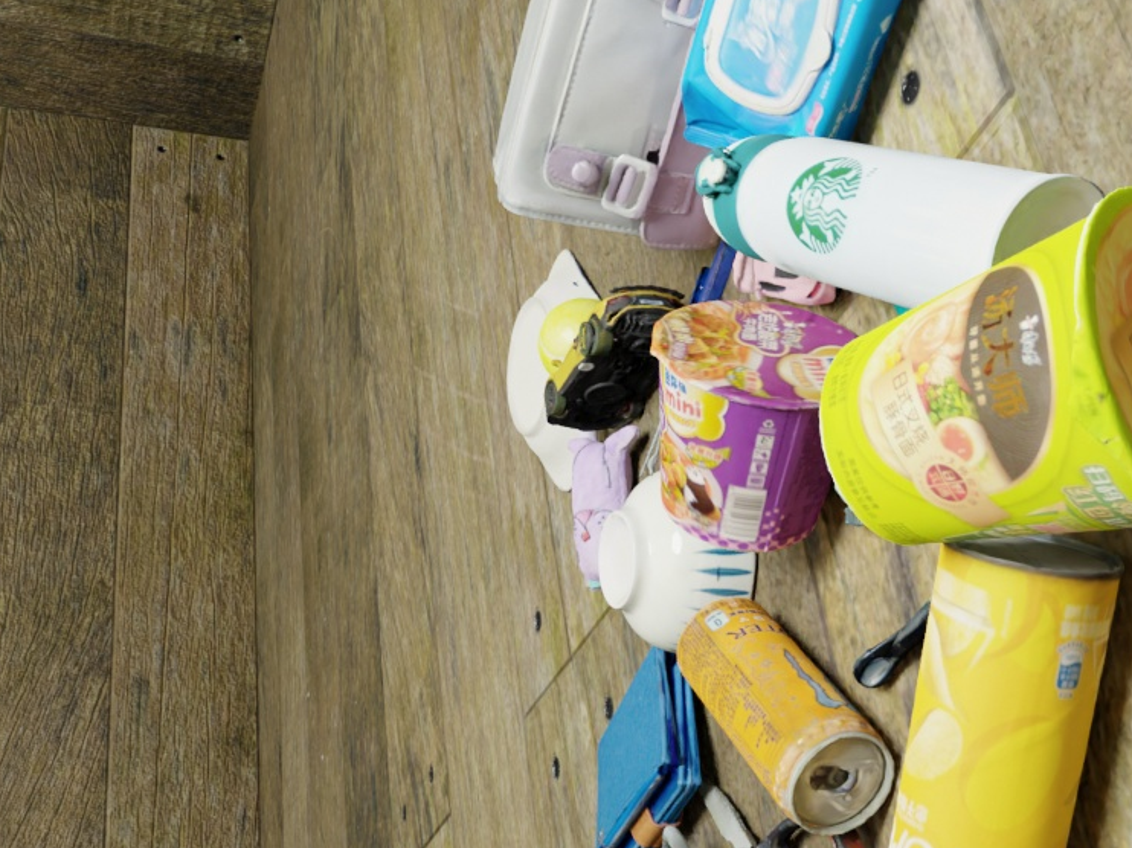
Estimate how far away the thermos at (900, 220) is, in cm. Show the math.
Opposite edges: (701, 164), (1078, 220)
Physical span parallel to the image plane ≈ 16.7 cm
Span in the image = √((1078 - 701)² + (220 - 164)²) = 381 px
Focal length ≈ 1400 px
Distance = focal length · physical span / span in the image = 1400 · 16.7 / 381 = 61.4 cm
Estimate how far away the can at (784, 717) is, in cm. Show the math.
Opposite edges: (705, 606), (867, 821)
Physical span parallel to the image plane ≈ 13.6 cm
Span in the image = √((867 - 705)² + (821 - 606)²) = 269 px
Distance = focal length · physical span / span in the image = 1400 · 13.6 / 269 = 70.8 cm
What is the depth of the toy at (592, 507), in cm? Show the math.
Opposite edges: (626, 425), (593, 589)
Physical span parallel to the image plane ≈ 11.6 cm
Span in the image = √((626 - 593)² + (589 - 425)²) = 167 px
Distance = focal length · physical span / span in the image = 1400 · 11.6 / 167 = 97.2 cm
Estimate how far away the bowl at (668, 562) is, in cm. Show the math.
Opposite edges: (632, 490), (751, 596)
Physical span parallel to the image plane ≈ 9.5 cm
Span in the image = √((751 - 632)² + (596 - 490)²) = 159 px
Distance = focal length · physical span / span in the image = 1400 · 9.5 / 159 = 83.6 cm
